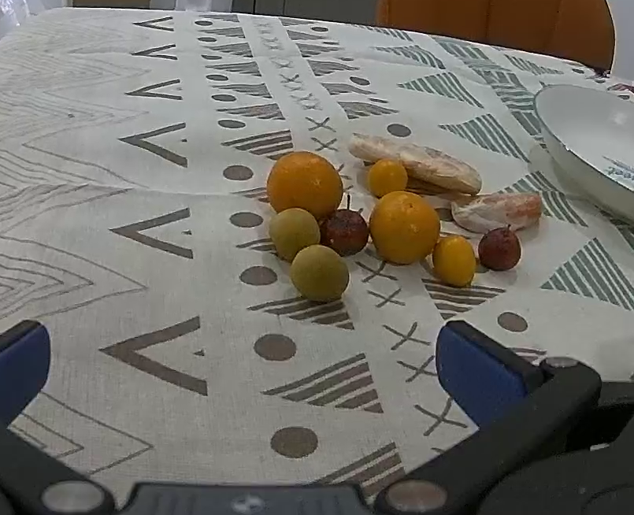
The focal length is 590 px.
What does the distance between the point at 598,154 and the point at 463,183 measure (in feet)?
0.635

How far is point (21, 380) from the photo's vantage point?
0.367 ft

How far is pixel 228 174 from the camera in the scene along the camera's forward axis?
35.2cm

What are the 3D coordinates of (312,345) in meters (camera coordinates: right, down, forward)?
(-0.002, 0.039, 0.259)

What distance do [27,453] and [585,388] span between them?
83mm

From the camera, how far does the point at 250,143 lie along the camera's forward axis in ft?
1.222

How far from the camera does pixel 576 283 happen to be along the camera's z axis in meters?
0.325

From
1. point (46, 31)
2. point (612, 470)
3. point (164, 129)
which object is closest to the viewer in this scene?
point (612, 470)

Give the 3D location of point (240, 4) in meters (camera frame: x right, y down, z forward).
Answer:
(-0.227, -0.782, 1.687)

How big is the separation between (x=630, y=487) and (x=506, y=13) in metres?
0.994

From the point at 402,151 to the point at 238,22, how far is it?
11.89 inches

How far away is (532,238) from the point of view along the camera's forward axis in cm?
35.3

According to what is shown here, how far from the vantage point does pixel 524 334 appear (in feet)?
0.936

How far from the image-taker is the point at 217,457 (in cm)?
20.6

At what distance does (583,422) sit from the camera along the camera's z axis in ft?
0.287

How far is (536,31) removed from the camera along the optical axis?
0.921 meters

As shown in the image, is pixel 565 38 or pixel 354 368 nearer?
pixel 354 368

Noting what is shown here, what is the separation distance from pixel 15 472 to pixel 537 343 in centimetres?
26.6

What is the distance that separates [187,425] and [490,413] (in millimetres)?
135

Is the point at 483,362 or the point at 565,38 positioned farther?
the point at 565,38

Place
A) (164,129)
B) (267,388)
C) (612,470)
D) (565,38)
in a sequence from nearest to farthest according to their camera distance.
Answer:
(612,470) < (267,388) < (164,129) < (565,38)

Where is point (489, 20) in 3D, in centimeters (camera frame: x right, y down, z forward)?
(30.3, -39.2, 90.9)
